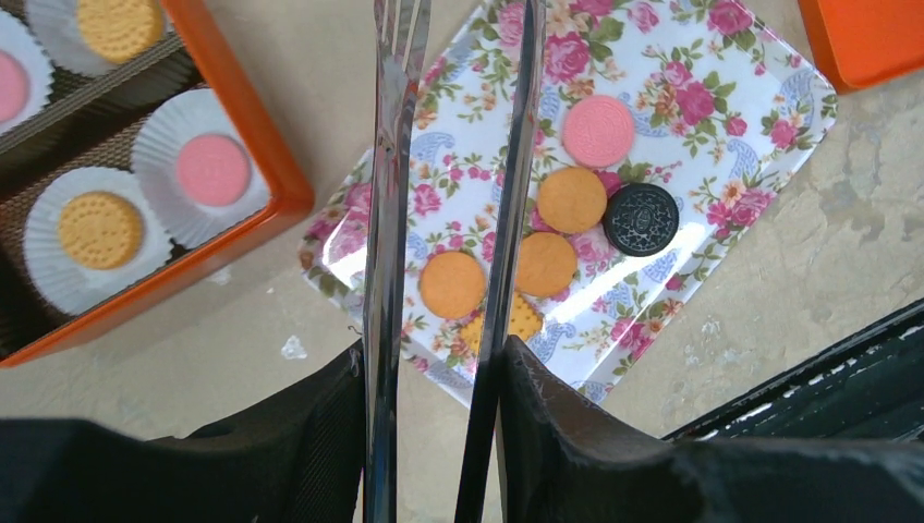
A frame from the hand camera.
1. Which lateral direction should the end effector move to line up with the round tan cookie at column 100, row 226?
left
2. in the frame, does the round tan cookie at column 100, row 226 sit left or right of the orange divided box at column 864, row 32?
left
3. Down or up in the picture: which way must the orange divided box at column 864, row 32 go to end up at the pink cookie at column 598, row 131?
down
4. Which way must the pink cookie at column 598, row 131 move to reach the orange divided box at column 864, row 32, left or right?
right
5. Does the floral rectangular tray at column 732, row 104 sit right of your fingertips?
yep
